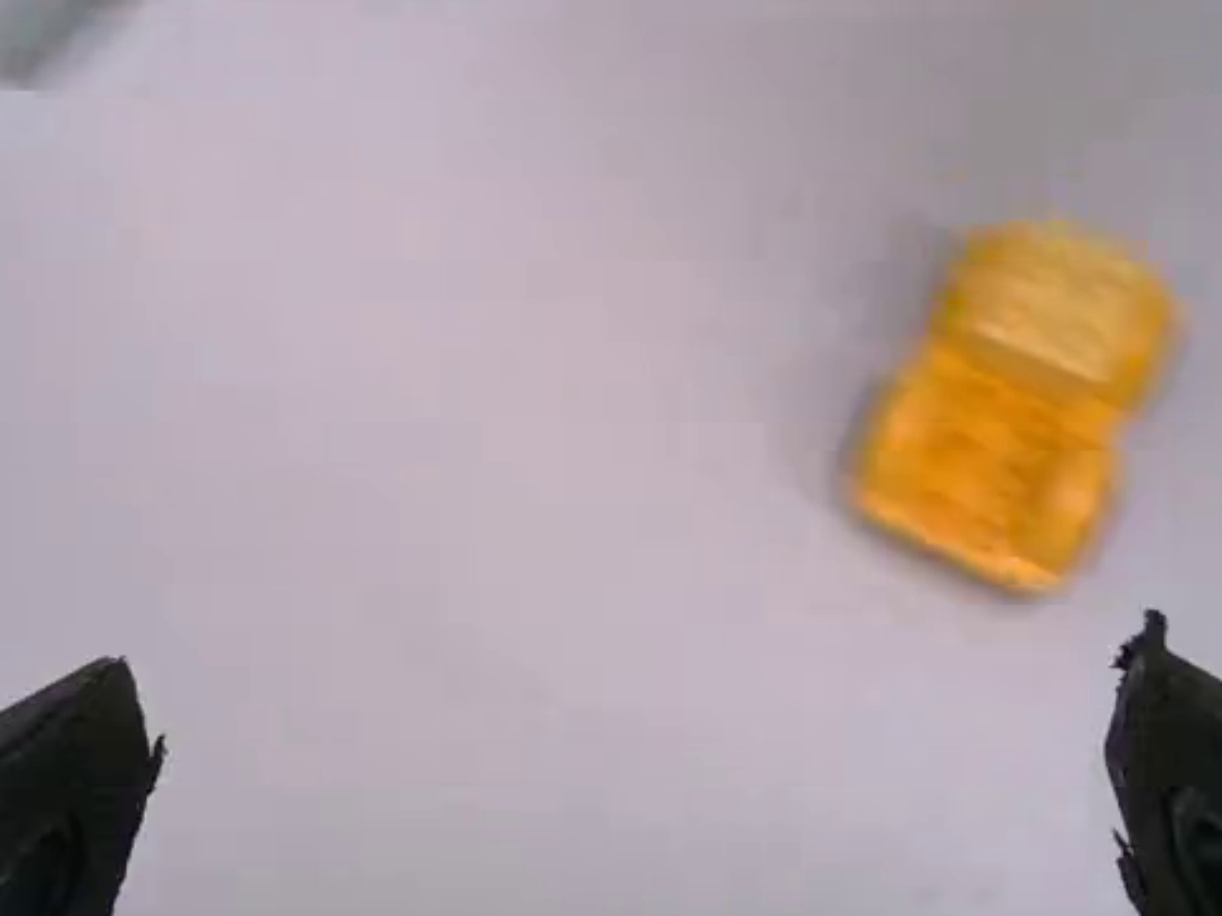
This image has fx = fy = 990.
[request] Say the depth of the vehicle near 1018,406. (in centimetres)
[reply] 25.2cm
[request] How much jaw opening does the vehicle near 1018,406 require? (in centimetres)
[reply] 5.5cm
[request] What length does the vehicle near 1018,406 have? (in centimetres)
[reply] 9.3cm
